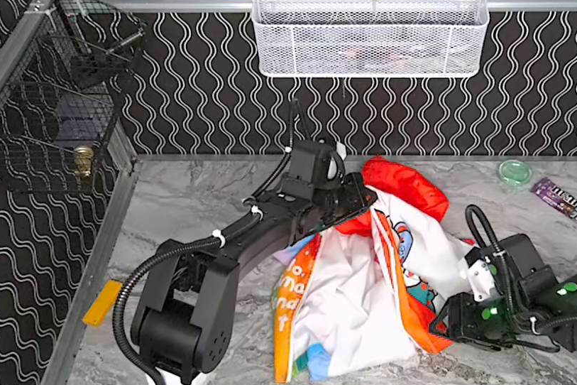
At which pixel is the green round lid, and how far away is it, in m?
(517, 175), 1.180 m
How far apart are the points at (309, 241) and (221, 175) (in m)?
0.298
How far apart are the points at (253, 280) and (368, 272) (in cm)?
23.0
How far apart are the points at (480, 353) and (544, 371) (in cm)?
11.0
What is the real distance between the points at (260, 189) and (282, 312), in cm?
25.5
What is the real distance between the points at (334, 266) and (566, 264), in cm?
46.2
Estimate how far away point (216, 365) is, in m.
0.588
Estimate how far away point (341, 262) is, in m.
0.983
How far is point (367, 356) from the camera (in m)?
0.890
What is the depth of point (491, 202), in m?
1.146
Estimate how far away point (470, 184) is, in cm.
118.7
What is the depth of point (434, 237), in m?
1.003
